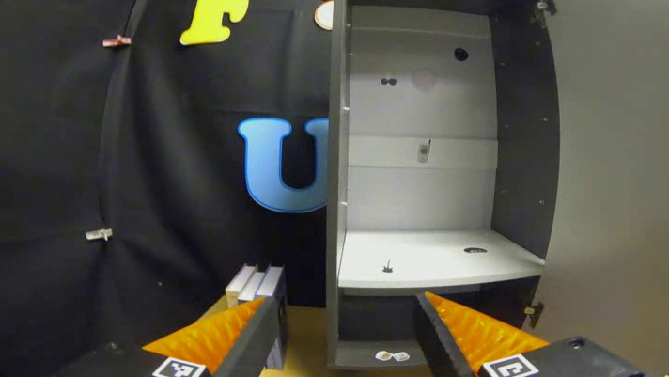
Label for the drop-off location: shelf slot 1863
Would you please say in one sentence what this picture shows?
A gripper with two orange fingers faces a tall open cabinet that stands beside a black cloth backdrop decorated with colourful letters.
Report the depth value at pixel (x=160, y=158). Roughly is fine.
79 centimeters
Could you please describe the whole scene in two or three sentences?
A tall, mostly empty cabinet with a dark frame and a pale interior stands open, with its door swung out to the right. To its left, a black cloth hangs as a backdrop with a yellow shape and a blue letter U on it, and some white-and-dark upright objects stand below. Two orange gripper fingers with black-and-white square markers reach in from the bottom of the view.
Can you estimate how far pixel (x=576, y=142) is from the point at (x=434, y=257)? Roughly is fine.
31 centimeters
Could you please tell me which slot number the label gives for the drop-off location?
Shelf slot 1863
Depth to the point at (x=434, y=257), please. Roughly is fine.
49 centimeters
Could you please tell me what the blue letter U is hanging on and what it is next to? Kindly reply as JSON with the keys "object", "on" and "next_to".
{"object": "blue letter U", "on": "black cloth backdrop", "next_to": "tall open cabinet"}
